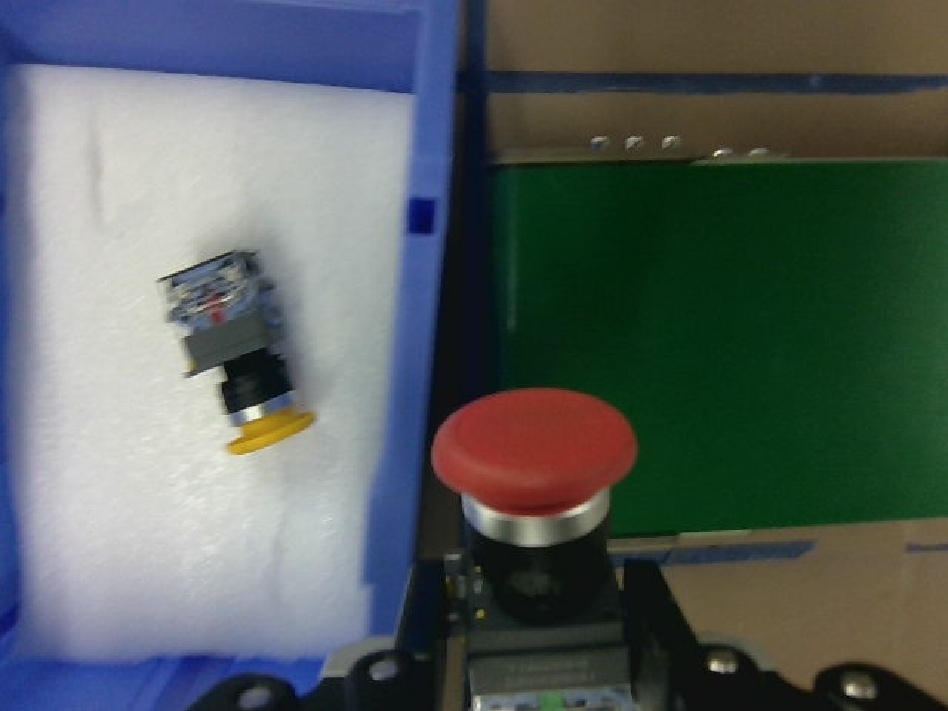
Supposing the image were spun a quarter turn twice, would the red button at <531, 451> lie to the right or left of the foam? left
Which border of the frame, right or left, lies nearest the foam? left
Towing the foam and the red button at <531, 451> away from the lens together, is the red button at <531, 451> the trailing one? yes
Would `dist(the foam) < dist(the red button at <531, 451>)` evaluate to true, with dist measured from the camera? no
